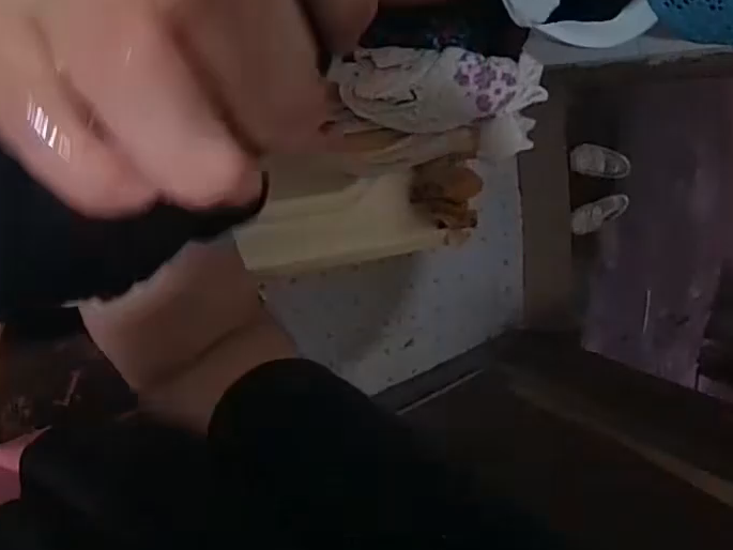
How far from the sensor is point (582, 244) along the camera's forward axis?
1790 mm

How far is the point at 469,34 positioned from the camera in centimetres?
61.8

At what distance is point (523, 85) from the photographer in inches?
23.32

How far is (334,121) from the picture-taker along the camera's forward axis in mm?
562

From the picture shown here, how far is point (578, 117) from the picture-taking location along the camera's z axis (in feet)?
5.457

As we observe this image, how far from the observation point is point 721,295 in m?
2.135

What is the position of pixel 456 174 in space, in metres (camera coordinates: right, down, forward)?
(0.087, -0.092, 0.620)

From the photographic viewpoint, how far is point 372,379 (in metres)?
1.511

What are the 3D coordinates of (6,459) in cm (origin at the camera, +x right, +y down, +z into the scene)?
(-17.6, 10.2, 29.2)

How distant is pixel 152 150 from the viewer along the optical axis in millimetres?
109

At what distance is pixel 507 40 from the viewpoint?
68.6 centimetres
